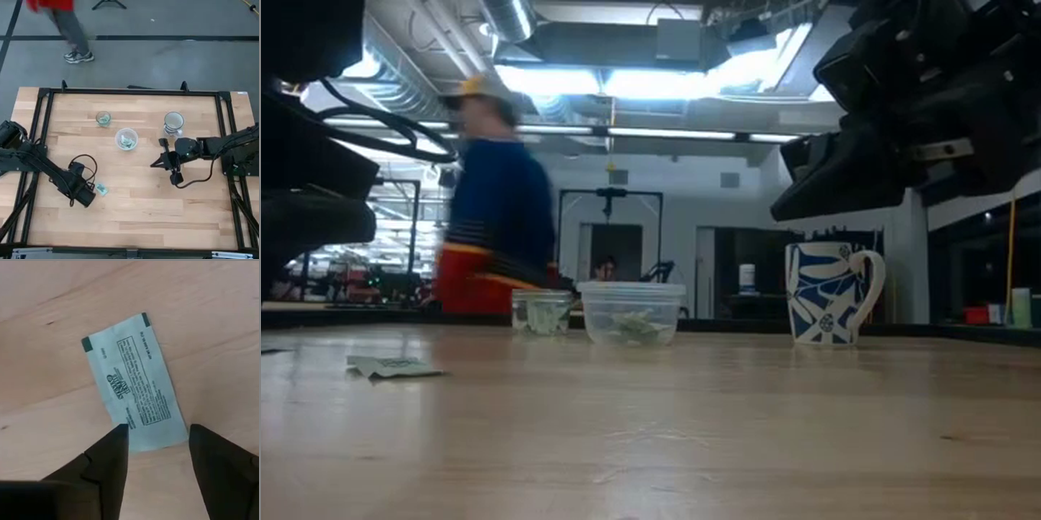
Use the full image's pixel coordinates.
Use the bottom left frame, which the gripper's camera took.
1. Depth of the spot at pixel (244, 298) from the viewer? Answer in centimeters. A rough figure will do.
Approx. 9 centimeters.
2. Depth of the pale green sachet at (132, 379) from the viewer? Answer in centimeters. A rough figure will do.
Approx. 11 centimeters.
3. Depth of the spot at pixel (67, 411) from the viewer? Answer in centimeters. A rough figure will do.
Approx. 11 centimeters.
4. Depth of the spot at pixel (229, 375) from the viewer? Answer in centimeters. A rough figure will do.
Approx. 10 centimeters.
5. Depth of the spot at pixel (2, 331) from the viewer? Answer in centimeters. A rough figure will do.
Approx. 12 centimeters.
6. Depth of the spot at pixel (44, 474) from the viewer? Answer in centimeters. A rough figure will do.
Approx. 12 centimeters.
